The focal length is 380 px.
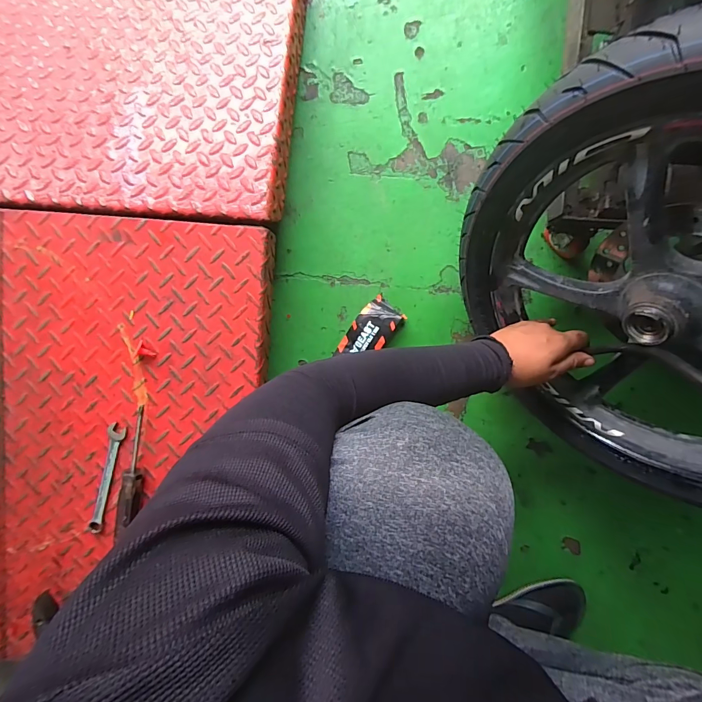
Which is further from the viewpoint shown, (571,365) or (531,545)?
(531,545)

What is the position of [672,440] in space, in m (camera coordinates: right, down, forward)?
(0.378, 0.106, 0.449)

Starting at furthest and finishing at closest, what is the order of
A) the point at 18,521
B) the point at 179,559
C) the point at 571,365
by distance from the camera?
the point at 18,521 > the point at 571,365 > the point at 179,559

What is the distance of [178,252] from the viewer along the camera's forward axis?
49.5 cm

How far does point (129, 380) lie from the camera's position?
20.34 inches

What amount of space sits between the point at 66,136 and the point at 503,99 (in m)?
0.63

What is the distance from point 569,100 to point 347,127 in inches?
14.47

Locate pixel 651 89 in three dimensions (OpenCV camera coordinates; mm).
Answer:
(221, -192, 281)

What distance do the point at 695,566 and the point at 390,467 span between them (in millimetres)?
733

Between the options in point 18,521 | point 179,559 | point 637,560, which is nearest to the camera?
point 179,559

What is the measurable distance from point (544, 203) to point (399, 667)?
17.20 inches

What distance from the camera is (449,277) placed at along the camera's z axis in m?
0.62

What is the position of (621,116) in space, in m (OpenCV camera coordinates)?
(0.218, -0.189, 0.307)

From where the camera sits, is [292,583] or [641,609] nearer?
[292,583]

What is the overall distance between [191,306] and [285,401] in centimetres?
28.1

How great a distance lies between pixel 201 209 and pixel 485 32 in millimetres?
510

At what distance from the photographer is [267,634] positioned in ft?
0.51

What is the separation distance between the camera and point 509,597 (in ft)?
2.18

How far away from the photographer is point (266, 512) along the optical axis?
20.2cm

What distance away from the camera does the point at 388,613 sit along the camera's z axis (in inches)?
7.85

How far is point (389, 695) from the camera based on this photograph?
0.18 m

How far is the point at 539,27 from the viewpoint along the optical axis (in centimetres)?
57.8

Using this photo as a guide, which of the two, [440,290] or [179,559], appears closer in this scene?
[179,559]
